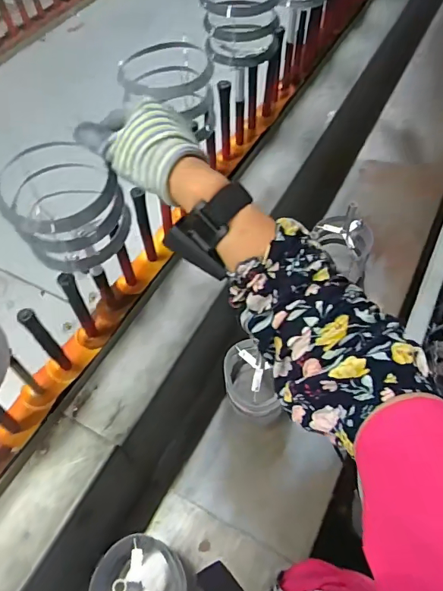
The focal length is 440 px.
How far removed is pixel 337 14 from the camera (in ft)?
3.545

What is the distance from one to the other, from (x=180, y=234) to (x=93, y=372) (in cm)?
28.6

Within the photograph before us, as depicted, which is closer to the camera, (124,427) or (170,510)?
(124,427)

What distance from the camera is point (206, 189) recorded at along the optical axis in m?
0.366

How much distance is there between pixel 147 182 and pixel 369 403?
0.250 m

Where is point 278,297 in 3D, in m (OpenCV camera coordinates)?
(0.045, 0.002, 0.345)

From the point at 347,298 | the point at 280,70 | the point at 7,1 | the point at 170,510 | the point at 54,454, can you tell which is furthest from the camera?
the point at 7,1

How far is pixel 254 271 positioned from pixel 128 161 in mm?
147

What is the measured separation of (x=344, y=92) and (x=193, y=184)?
77.9 centimetres

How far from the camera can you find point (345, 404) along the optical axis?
30.7 cm

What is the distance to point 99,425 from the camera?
563 mm

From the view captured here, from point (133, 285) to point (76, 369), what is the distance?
14.5 cm

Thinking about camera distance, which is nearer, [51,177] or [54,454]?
[51,177]

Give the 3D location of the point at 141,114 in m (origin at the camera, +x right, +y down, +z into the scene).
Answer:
(-0.068, -0.155, 0.382)

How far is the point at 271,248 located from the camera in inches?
13.51

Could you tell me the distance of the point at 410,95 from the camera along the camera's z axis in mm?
1262

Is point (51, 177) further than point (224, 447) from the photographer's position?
No

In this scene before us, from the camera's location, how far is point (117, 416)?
571 millimetres

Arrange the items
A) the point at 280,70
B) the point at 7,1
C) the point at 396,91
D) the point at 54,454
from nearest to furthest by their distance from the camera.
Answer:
the point at 54,454
the point at 280,70
the point at 7,1
the point at 396,91

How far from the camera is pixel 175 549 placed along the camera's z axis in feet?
2.114

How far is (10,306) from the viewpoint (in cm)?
66.3

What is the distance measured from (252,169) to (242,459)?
0.518 m

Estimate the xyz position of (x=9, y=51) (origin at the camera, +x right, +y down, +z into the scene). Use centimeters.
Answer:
(-49.2, -56.8, 105.0)
